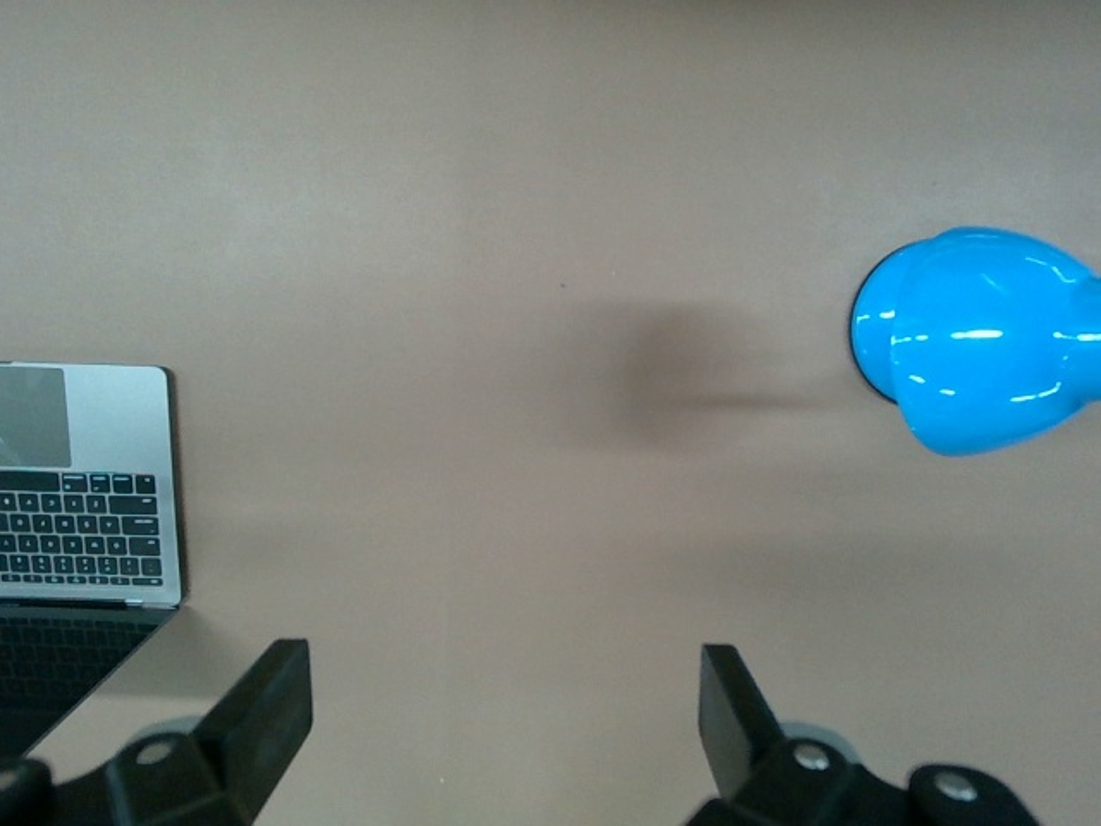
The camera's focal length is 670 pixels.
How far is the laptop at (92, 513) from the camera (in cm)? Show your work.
Physical size ≈ 25.6 cm
Opposite edges: (92, 365), (92, 690)
Size in the image = 690 - 365 = 325 px
Depth = focal length · physical size / size in the image = 670 · 25.6 / 325 = 52.8 cm
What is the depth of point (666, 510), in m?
0.58
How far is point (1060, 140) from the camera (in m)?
0.53
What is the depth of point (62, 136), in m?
0.53
